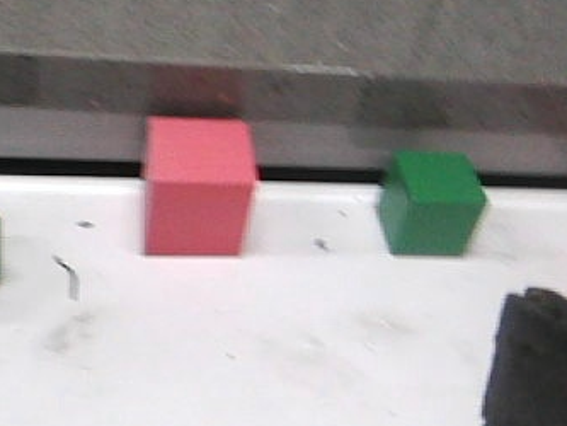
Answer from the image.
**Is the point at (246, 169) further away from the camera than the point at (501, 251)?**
no

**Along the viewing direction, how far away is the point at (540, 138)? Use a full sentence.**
From where the picture was taken, the point at (540, 138) is about 565mm away.

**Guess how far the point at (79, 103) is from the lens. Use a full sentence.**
Seen from the camera, the point at (79, 103) lies at a depth of 495mm.

